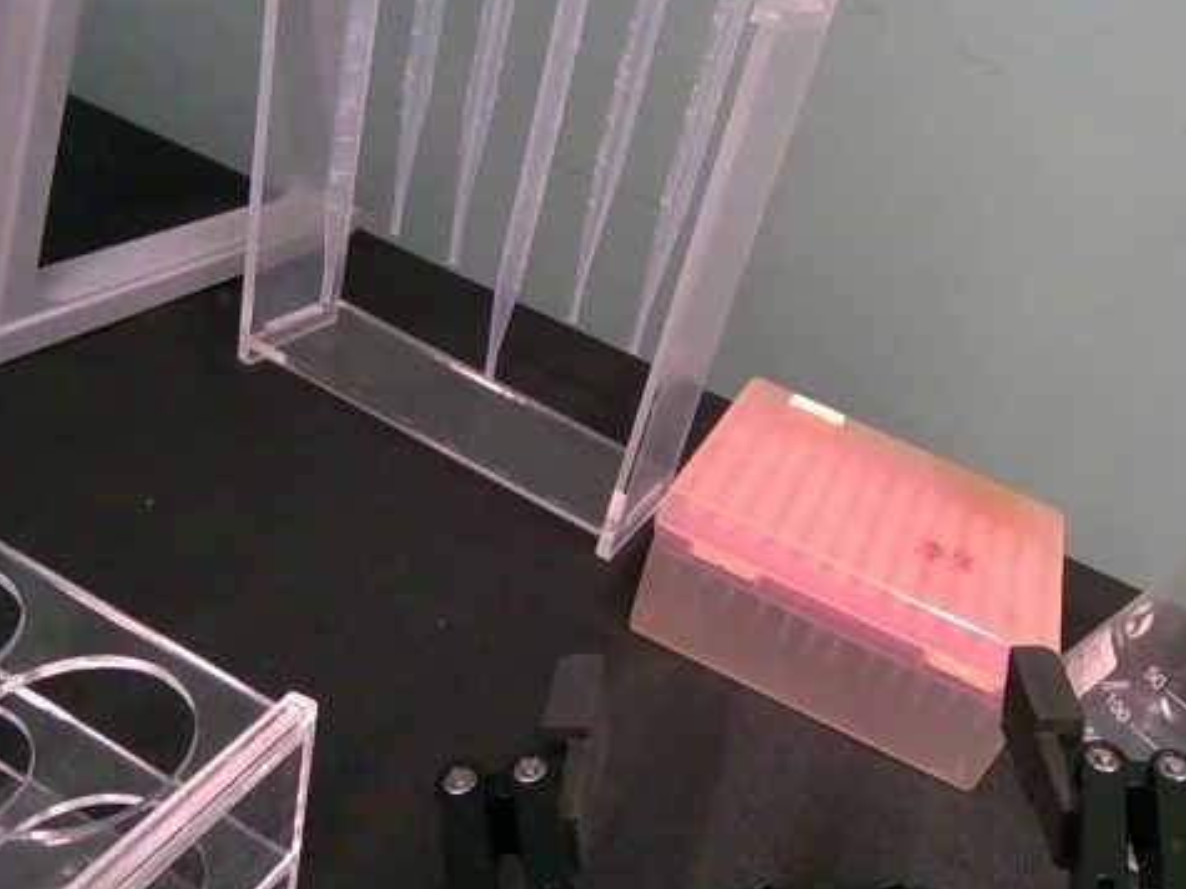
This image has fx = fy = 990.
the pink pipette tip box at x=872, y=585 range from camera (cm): 26.2
